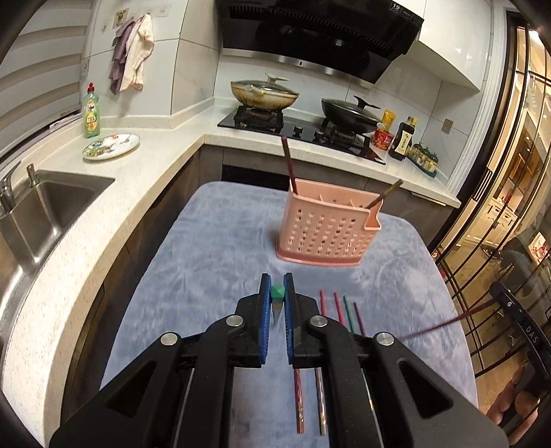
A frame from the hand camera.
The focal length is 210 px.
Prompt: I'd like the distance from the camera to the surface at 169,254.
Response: 36.5 centimetres.

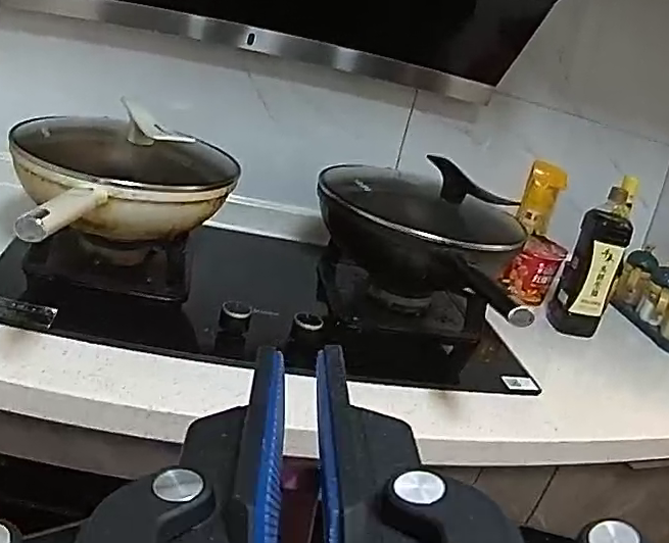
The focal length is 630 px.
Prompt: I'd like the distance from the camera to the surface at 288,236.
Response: 114.9 centimetres.

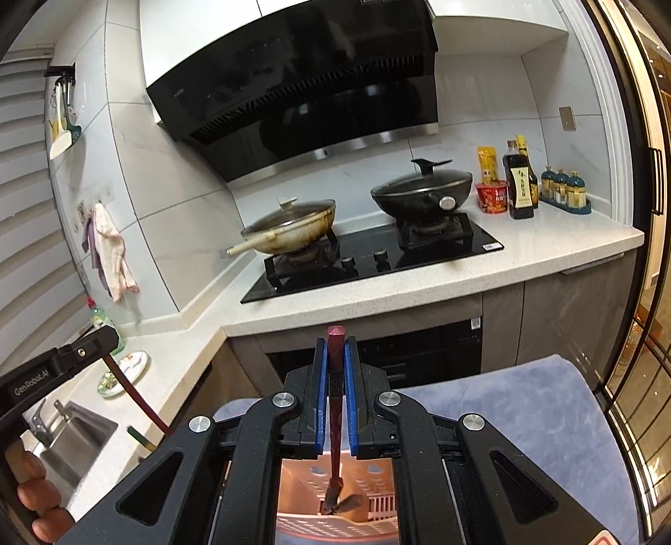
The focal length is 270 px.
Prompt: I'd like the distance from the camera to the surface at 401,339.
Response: 64.1 centimetres.

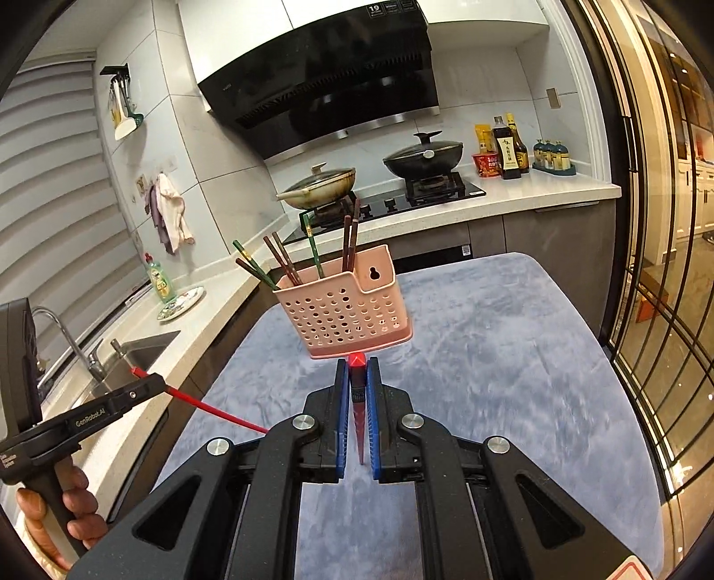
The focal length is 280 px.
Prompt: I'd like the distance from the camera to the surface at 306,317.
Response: 43.4 centimetres.

